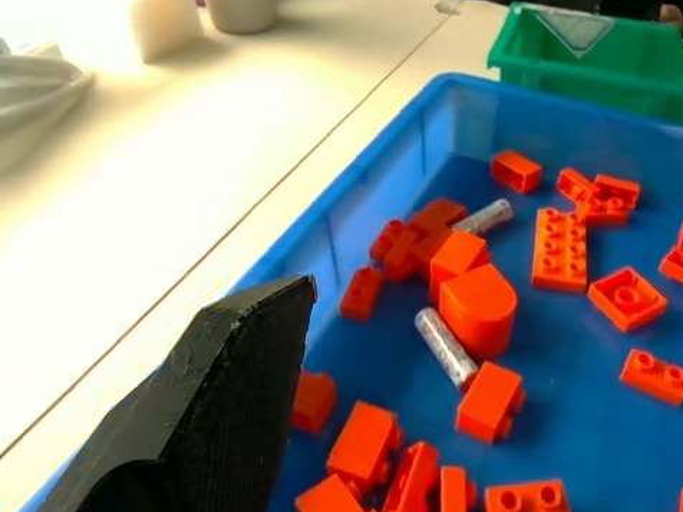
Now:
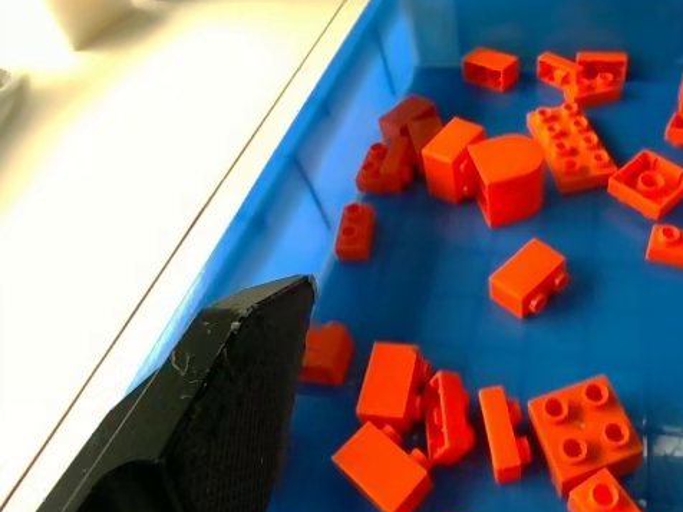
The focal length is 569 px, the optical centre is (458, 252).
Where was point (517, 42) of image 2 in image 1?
[544, 153]
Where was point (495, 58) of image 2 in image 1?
[522, 163]
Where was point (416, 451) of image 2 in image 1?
[373, 511]
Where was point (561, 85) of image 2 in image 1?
[576, 199]
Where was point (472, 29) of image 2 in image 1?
[507, 133]
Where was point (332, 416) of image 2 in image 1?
[304, 462]
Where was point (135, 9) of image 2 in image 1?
[204, 37]
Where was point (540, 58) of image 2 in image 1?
[562, 172]
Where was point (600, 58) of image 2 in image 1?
[616, 183]
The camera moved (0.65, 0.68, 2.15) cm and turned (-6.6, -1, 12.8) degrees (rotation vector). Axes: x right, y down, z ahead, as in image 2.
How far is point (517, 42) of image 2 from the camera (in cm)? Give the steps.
Same point in image 1: (544, 153)
Lens distortion: small
With the camera's turn undone = (544, 153) rotated by (6.6, 1, -12.8) degrees = (524, 65)
Parallax in y = 65 - 42 = 23 px
Pixels from centre = 65 - 252 = -187 px
Depth = (focal length * move down - pixels from centre * move ahead) / parallax = (569 * 0.68 - (-187) * 2.15) / 23 = (386.92 - (-402.05)) / 23 = 788.97 / 23 = 34.3 cm
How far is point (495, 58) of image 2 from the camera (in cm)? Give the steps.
Same point in image 1: (522, 163)
Lens distortion: small
With the camera's turn undone = (522, 163) rotated by (6.6, 1, -12.8) degrees = (504, 81)
Parallax in y = 81 - 58 = 23 px
Pixels from centre = 81 - 252 = -171 px
Depth = (focal length * move down - pixels from centre * move ahead) / parallax = (569 * 0.68 - (-171) * 2.15) / 23 = (386.92 - (-367.65)) / 23 = 754.57 / 23 = 32.8 cm
